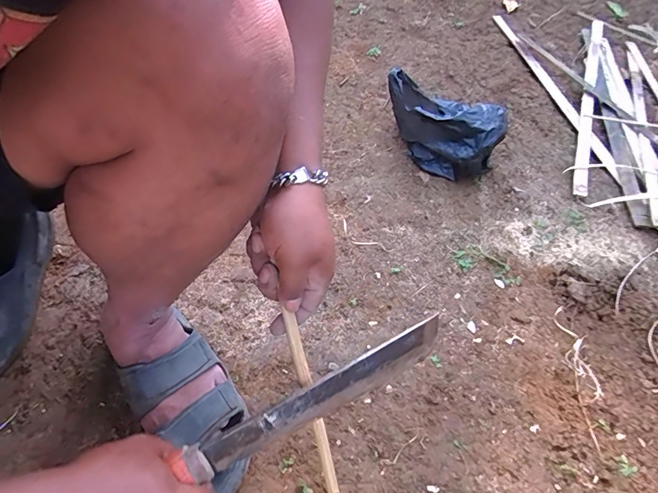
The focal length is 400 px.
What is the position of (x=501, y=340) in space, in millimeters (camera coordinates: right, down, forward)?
(243, 132, 584)

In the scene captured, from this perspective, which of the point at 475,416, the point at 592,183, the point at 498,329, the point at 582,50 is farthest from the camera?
the point at 582,50

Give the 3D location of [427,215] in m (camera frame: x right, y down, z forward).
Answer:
(0.170, -0.054, 0.703)

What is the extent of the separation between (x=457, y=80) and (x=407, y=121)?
1.010 ft

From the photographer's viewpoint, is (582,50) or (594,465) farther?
(582,50)

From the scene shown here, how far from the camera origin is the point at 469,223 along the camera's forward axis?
70.0 cm

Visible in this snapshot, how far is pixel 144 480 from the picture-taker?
310mm

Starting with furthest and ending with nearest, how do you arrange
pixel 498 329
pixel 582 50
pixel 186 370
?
1. pixel 582 50
2. pixel 498 329
3. pixel 186 370

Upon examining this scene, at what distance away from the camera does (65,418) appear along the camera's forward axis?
47.9cm

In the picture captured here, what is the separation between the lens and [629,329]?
2.026ft

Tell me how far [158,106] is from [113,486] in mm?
275

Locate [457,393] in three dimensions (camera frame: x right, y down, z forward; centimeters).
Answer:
(16.7, 19.2, 54.2)

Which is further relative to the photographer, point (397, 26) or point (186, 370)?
point (397, 26)

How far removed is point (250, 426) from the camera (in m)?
0.356

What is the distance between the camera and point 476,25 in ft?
3.535

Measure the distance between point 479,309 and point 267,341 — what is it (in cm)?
31.3

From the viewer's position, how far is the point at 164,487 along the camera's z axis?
316 millimetres

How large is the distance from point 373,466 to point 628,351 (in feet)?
1.340

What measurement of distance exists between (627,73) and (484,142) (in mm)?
630

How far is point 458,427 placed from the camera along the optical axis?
1.696 feet

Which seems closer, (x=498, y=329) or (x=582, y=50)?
(x=498, y=329)

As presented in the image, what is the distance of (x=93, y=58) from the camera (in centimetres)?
18.4

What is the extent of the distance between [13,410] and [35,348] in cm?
7.7
